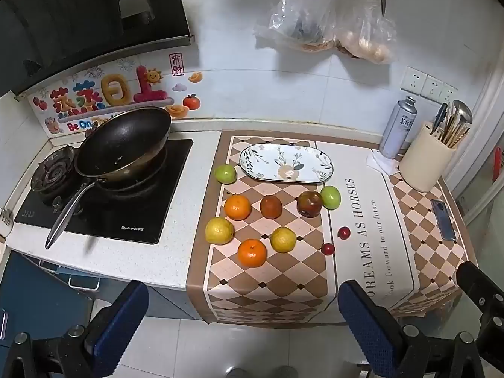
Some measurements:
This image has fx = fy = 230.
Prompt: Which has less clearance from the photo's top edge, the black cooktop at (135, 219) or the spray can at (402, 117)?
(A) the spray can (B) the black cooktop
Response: A

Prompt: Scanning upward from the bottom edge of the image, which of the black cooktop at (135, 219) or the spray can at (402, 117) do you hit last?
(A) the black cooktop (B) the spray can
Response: B

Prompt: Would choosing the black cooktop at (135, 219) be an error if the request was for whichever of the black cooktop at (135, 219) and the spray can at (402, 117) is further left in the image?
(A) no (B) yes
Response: A

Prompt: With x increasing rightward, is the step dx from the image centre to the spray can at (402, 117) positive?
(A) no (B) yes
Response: B

